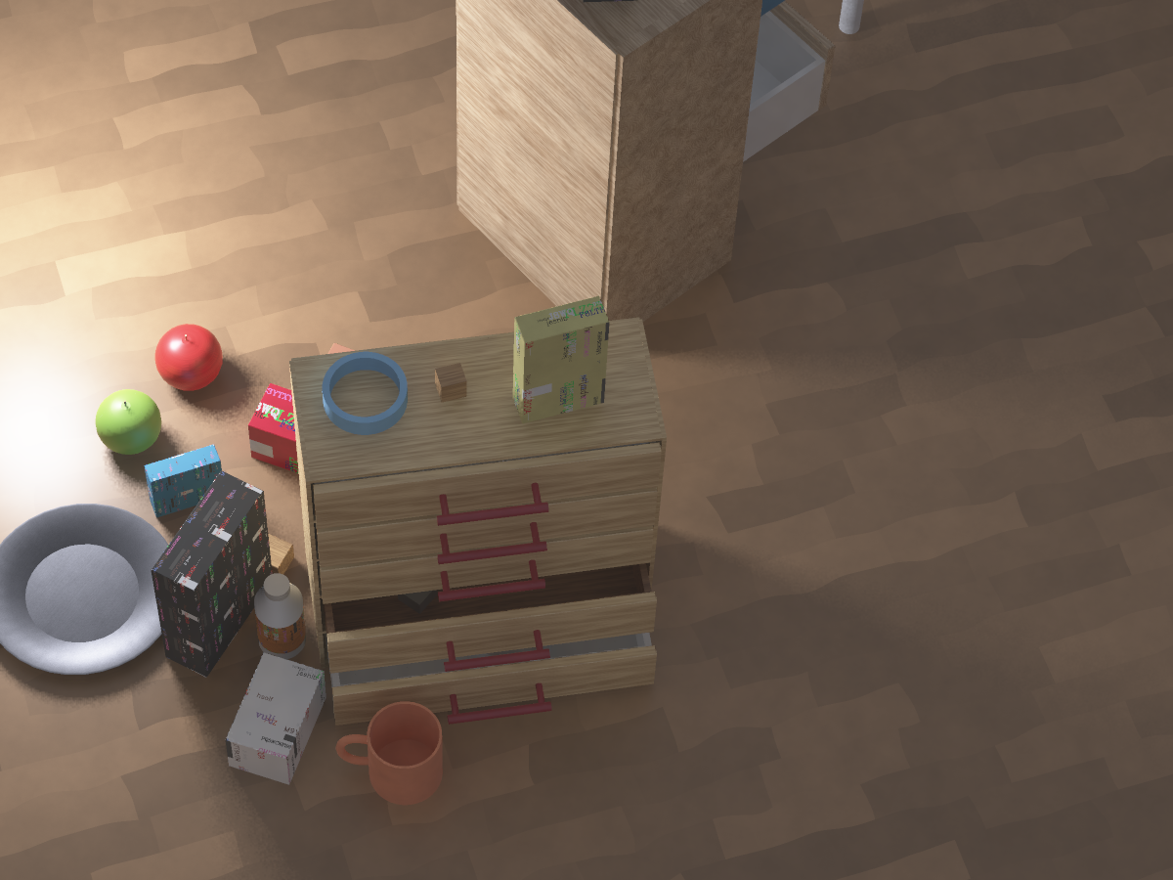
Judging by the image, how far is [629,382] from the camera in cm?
346.4

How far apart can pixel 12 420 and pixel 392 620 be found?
58.4 centimetres

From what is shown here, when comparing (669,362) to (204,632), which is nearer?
(204,632)

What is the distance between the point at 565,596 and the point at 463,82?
651mm

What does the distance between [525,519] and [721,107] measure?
0.587m

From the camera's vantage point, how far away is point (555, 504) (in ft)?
11.438

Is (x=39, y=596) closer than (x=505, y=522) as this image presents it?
No

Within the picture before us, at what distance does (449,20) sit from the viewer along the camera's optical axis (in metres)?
4.268

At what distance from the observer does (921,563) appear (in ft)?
12.613

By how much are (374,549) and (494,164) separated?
0.640m

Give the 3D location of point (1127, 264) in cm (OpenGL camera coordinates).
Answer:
(69.5, 22.5, -409.0)

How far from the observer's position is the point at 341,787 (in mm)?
3662

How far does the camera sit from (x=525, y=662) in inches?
144.25

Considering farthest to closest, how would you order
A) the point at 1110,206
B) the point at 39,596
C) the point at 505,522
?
1. the point at 1110,206
2. the point at 39,596
3. the point at 505,522

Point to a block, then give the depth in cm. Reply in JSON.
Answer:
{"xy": [451, 382], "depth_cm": 342.1}

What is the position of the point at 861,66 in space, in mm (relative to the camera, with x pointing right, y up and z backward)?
(367, 498, -4247)

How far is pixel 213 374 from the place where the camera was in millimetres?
3908

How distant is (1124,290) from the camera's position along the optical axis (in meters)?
4.067

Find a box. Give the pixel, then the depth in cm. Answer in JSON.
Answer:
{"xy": [560, 359], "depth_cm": 334.7}
